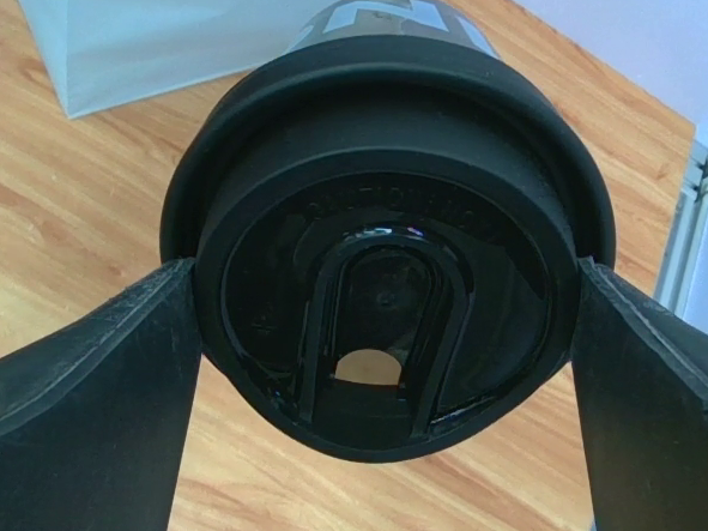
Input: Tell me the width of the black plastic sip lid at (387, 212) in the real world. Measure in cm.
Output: Just about 7.9 centimeters.
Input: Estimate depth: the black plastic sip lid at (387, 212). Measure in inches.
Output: Maybe 5.4 inches.
